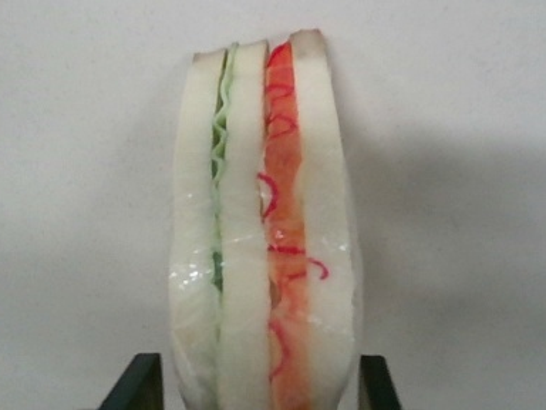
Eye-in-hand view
Reaching the sandwich at pixel 263,278 means the fingers travel 0.1 inches right, 1.5 inches up and 0.9 inches back.
